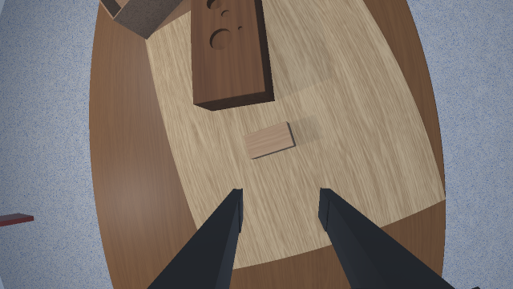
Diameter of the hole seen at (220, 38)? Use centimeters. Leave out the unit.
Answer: 2.8
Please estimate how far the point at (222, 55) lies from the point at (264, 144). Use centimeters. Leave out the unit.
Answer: 11.0
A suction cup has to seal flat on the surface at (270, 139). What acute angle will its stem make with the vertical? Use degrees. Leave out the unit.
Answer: 0
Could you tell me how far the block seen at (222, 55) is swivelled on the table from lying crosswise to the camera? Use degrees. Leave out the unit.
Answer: 84
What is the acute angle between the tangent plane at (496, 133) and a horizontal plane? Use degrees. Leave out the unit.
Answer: 0
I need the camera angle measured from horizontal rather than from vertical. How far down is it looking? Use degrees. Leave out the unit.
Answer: 75
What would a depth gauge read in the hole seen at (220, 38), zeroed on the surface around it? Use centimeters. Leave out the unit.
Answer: 0.7
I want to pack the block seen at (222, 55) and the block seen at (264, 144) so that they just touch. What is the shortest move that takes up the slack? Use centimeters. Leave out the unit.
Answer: 3.2
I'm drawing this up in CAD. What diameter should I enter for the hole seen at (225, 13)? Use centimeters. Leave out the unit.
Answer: 1.1
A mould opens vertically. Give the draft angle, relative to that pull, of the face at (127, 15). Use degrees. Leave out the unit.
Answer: 0
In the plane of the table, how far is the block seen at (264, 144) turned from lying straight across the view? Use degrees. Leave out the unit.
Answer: 17
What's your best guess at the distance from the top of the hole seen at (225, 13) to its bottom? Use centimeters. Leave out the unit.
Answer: 0.3
